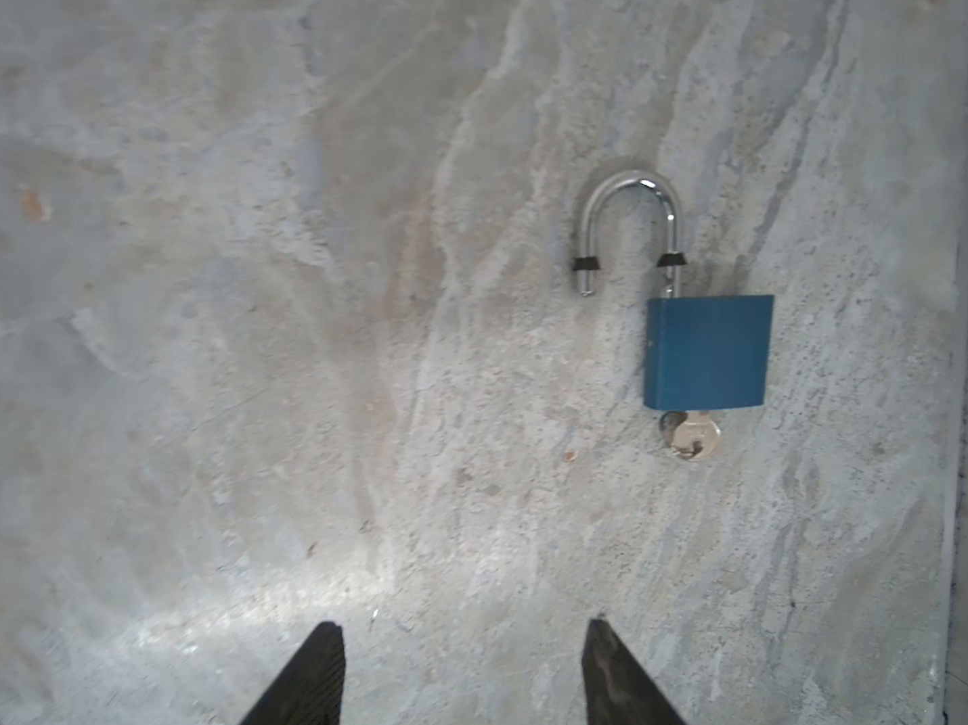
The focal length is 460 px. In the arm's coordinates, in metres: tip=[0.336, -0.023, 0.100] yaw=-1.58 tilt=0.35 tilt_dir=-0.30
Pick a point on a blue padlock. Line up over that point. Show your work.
Blue padlock: at (706, 334)
Spot straight below the gripper: (422, 499)
Offset right in the image: about 0.101 m
Offset up in the image: about 0.060 m
Image right, in the arm's axes = (cos(yaw), sin(yaw)) = (cos(-1.58), sin(-1.58)) = (-0.009, -1.000)
Image up, in the arm's axes = (-sin(yaw), cos(yaw)) = (1.000, -0.009)
Move = offset right * image right + offset up * image up = 0.101 * (-0.009, -1.000) + 0.060 * (1.000, -0.009) = (0.059, -0.102) m
Target = tip + move = (0.336, -0.023) + (0.059, -0.102) = (0.395, -0.125) m
Distance to move = sqrt(0.059^2 + (-0.102)^2) = 0.118 m
Lined up to begin with (within 0.02 m)? 0.118 >= 0.02, so no
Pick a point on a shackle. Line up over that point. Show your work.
Shackle: at (625, 179)
Spot straight below the gripper: (422, 499)
Offset right in the image: about 0.071 m
Offset up in the image: about 0.111 m
Image right, in the arm's axes = (cos(yaw), sin(yaw)) = (cos(-1.58), sin(-1.58)) = (-0.009, -1.000)
Image up, in the arm's axes = (-sin(yaw), cos(yaw)) = (1.000, -0.009)
Move = offset right * image right + offset up * image up = 0.071 * (-0.009, -1.000) + 0.111 * (1.000, -0.009) = (0.110, -0.072) m
Target = tip + move = (0.336, -0.023) + (0.110, -0.072) = (0.446, -0.095) m
Distance to move = sqrt(0.110^2 + (-0.072)^2) = 0.131 m
Lined up to begin with (within 0.02 m)? 0.131 >= 0.02, so no
